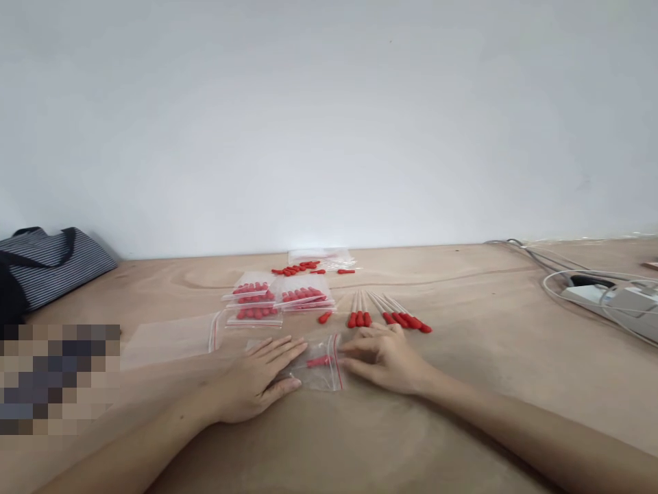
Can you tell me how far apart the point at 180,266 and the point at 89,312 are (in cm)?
23.3

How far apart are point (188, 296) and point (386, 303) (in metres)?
0.41

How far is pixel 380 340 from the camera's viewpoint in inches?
10.79

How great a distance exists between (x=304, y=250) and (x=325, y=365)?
0.42m

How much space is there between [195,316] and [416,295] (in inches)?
17.41

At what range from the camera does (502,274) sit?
0.57 m

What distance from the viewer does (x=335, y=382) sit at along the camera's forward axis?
0.27 metres

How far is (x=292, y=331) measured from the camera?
360mm

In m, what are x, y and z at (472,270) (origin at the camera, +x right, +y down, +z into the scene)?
(0.361, 0.081, 0.585)

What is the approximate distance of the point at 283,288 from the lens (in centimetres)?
45.3

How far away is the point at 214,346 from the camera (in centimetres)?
32.3

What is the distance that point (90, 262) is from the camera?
49.6cm

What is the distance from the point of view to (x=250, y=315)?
0.39 metres

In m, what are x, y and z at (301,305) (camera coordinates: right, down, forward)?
(-0.054, 0.149, 0.408)

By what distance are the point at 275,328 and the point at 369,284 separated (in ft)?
0.80

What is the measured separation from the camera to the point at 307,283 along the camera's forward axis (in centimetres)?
48.0

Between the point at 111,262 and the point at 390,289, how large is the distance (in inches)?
29.78

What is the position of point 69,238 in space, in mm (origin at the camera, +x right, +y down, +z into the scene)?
(-616, -26, 460)
